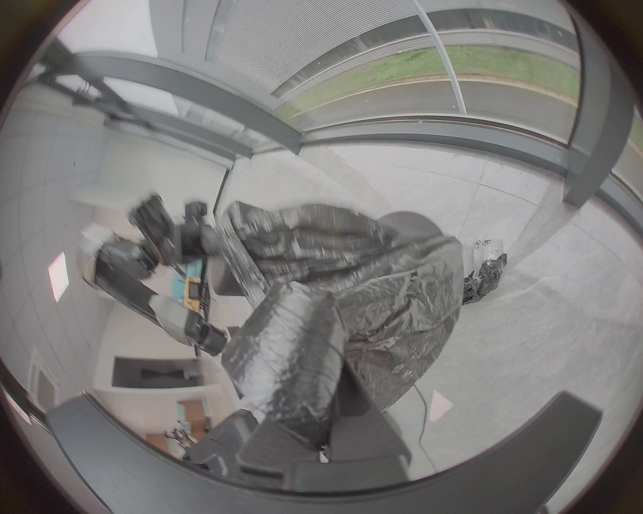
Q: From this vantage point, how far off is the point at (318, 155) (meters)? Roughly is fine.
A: 0.95 m
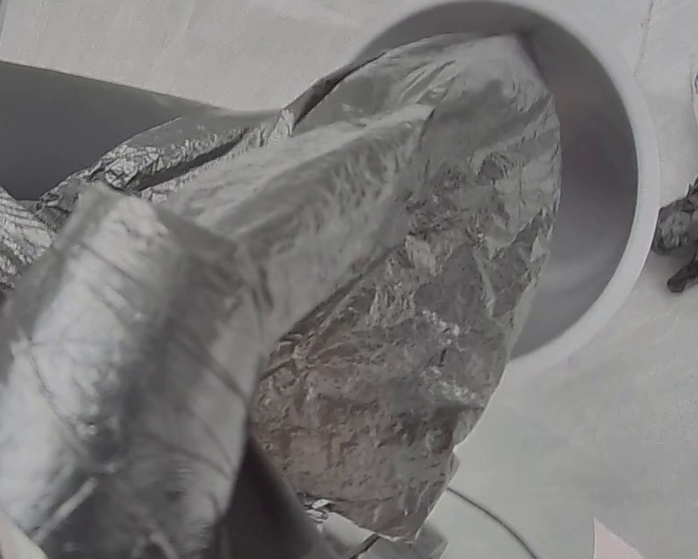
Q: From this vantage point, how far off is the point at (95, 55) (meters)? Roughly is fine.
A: 1.08 m
